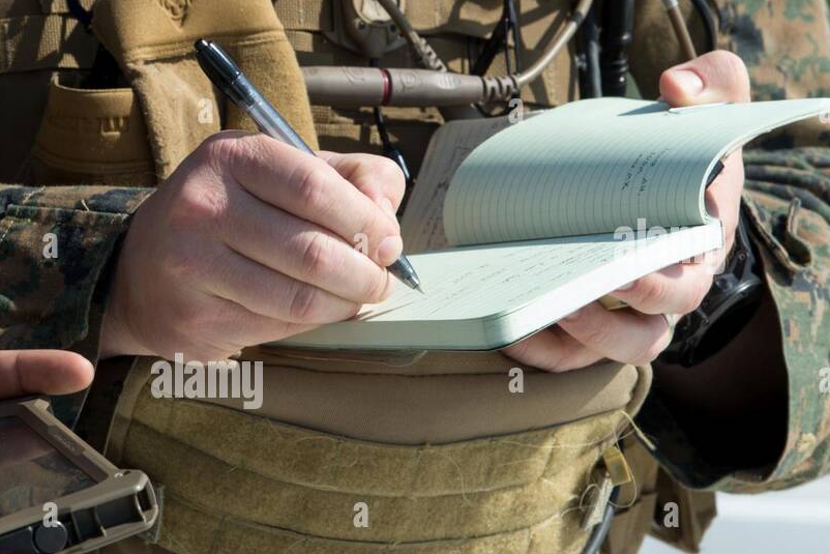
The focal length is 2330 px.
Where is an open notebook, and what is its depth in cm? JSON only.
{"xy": [555, 215], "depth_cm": 91.0}
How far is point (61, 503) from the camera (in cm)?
82.4
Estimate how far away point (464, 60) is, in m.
1.071
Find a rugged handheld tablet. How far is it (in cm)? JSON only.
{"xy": [0, 487], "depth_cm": 83.9}
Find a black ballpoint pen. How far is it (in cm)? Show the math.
Position in the image: (269, 119)
Opposite edges: (197, 41), (420, 289)
Span in pixels = √((420 − 197)² + (289 − 41)²) = 334 px
Actual span ≈ 12.9 cm
Depth = focal length × actual span ÷ span in pixels = 2330 × 12.9 ÷ 334 = 90.0 cm
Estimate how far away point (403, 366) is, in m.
0.904
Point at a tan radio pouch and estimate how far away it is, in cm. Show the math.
Position in the image: (168, 78)
Opposite edges: (33, 175), (270, 0)
Span in pixels = √((270 − 33)² + (175 − 0)²) = 295 px
Actual span ≈ 12.4 cm
Depth = focal length × actual span ÷ span in pixels = 2330 × 12.4 ÷ 295 = 97.9 cm
